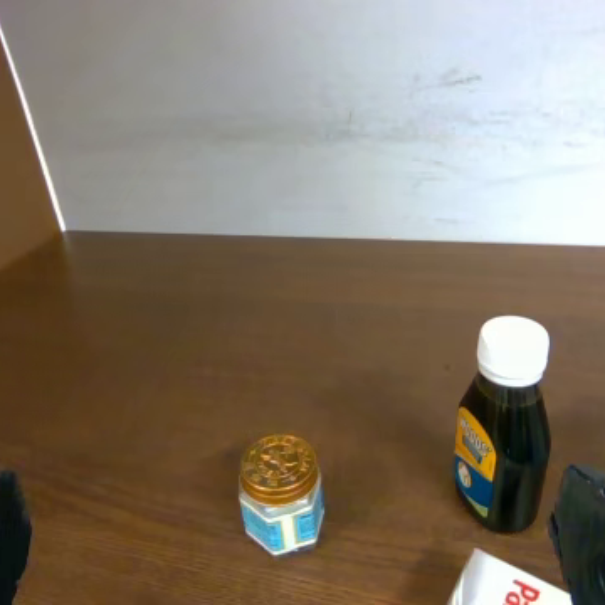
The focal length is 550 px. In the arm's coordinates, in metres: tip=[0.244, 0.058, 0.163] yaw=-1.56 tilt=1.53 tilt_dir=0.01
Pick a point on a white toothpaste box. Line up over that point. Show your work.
White toothpaste box: at (486, 573)
Spot straight below the gripper: below the image
Offset right in the image: about 0.072 m
Offset up in the image: about 0.084 m
Image right, in the arm's axes = (cos(yaw), sin(yaw)) = (cos(-1.56), sin(-1.56)) = (0.011, -1.000)
Image up, in the arm's axes = (-sin(yaw), cos(yaw)) = (1.000, 0.011)
Move = offset right * image right + offset up * image up = 0.072 * (0.011, -1.000) + 0.084 * (1.000, 0.011) = (0.085, -0.071) m
Goal = tip + move = (0.244, 0.058) + (0.085, -0.071) = (0.329, -0.013) m
Distance to move = sqrt(0.085^2 + (-0.071)^2) = 0.111 m
Lined up to begin with (within 0.02 m)? 0.111 >= 0.02, so no
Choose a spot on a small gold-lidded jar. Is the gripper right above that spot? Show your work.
Small gold-lidded jar: at (281, 493)
Spot straight below the gripper: below the image
Offset right in the image: about -0.017 m
Offset up in the image: about 0.117 m
Image right, in the arm's axes = (cos(yaw), sin(yaw)) = (cos(-1.56), sin(-1.56)) = (0.011, -1.000)
Image up, in the arm's axes = (-sin(yaw), cos(yaw)) = (1.000, 0.011)
Move = offset right * image right + offset up * image up = -0.017 * (0.011, -1.000) + 0.117 * (1.000, 0.011) = (0.117, 0.018) m
Goal = tip + move = (0.244, 0.058) + (0.117, 0.018) = (0.361, 0.076) m
Distance to move = sqrt(0.117^2 + 0.018^2) = 0.118 m
Lined up (within 0.02 m)? 0.118 >= 0.02, so no
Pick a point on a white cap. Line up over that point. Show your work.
White cap: at (513, 343)
Spot straight below the gripper: below the image
Offset right in the image: about 0.094 m
Offset up in the image: about 0.140 m
Image right, in the arm's axes = (cos(yaw), sin(yaw)) = (cos(-1.56), sin(-1.56)) = (0.011, -1.000)
Image up, in the arm's axes = (-sin(yaw), cos(yaw)) = (1.000, 0.011)
Move = offset right * image right + offset up * image up = 0.094 * (0.011, -1.000) + 0.140 * (1.000, 0.011) = (0.141, -0.092) m
Goal = tip + move = (0.244, 0.058) + (0.141, -0.092) = (0.385, -0.034) m
Distance to move = sqrt(0.141^2 + (-0.092)^2) = 0.168 m
Lined up to begin with (within 0.02 m)? 0.168 >= 0.02, so no
